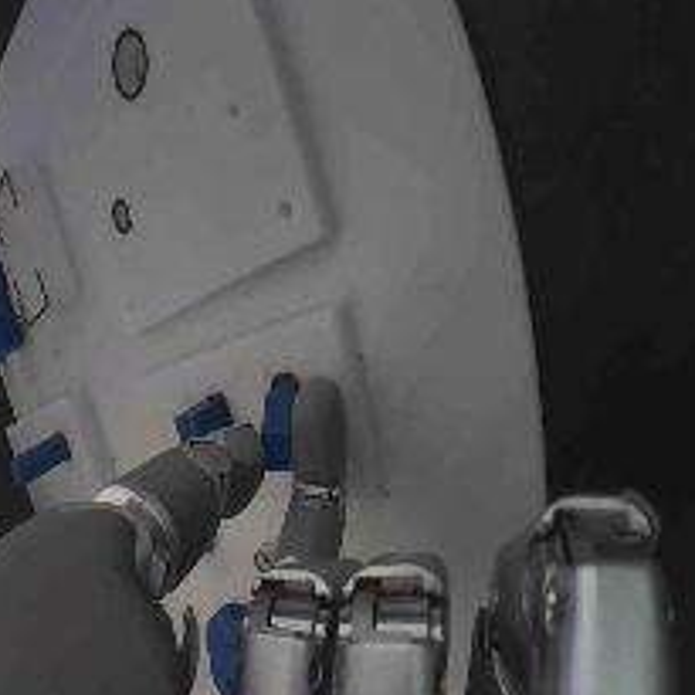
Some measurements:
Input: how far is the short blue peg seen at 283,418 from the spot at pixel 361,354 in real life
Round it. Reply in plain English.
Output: That's roughly 0.03 m.
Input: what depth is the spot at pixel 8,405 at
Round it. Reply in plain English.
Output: It's about 0.33 m away.
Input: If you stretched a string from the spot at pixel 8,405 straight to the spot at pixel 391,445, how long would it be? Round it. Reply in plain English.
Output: ~0.36 m
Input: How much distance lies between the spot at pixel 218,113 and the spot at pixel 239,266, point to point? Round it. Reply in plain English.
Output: They're about 0.04 m apart.
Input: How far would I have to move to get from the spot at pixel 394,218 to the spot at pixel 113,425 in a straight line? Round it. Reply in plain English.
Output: They're about 0.19 m apart.
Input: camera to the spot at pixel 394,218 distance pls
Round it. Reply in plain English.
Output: The spot at pixel 394,218 sits about 0.13 m away.
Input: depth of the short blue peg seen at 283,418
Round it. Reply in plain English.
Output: I'd estimate 0.14 m.
